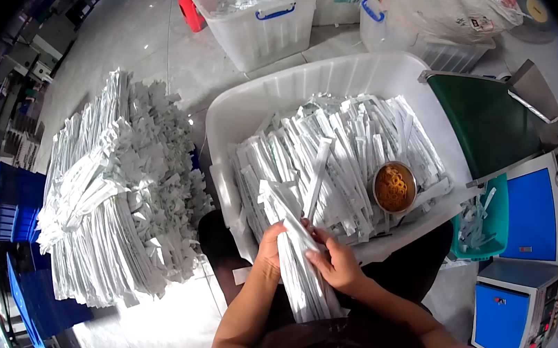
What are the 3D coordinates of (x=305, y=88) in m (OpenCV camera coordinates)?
(0.080, -0.265, 0.617)

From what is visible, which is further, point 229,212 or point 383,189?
point 383,189

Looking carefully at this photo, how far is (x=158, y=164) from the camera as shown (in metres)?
0.42

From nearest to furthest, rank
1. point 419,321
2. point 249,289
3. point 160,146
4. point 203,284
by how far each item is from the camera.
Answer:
point 419,321 < point 249,289 < point 160,146 < point 203,284

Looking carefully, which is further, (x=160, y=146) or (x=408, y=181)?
(x=408, y=181)

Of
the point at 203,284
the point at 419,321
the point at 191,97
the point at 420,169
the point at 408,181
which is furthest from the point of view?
the point at 191,97

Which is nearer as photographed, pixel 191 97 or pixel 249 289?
pixel 249 289

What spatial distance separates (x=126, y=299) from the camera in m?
0.26

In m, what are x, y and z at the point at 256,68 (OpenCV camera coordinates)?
(-0.118, -0.557, 1.023)

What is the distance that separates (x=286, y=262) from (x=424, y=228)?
35.0cm

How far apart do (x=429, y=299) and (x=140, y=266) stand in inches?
42.91

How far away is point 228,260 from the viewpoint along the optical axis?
0.42 m

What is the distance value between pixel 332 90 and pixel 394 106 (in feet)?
0.82

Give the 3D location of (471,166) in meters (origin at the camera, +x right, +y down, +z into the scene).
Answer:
(0.501, -0.039, 0.390)

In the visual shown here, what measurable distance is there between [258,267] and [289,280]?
7.3 centimetres

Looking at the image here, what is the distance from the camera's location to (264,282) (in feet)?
1.14

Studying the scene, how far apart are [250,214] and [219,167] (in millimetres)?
140

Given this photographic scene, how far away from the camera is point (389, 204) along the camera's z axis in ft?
1.68

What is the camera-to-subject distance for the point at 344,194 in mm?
526

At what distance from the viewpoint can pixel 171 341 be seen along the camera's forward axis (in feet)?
2.43

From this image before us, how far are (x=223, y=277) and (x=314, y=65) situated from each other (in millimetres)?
581

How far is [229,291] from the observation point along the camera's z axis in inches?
15.95

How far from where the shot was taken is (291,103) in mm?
666
